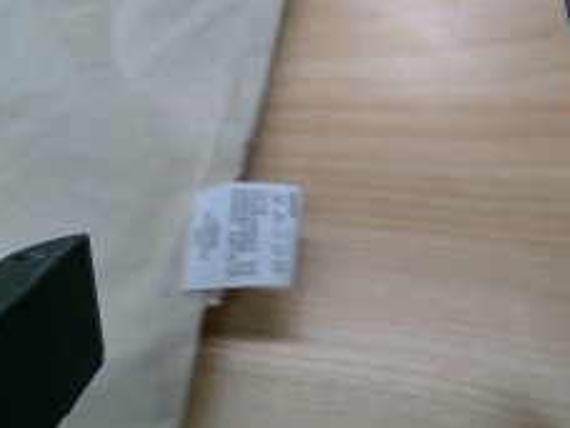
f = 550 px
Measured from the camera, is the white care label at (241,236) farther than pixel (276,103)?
Nope.
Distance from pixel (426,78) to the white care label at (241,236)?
0.083m.
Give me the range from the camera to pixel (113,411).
0.115m.
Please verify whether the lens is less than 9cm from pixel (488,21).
Nope.
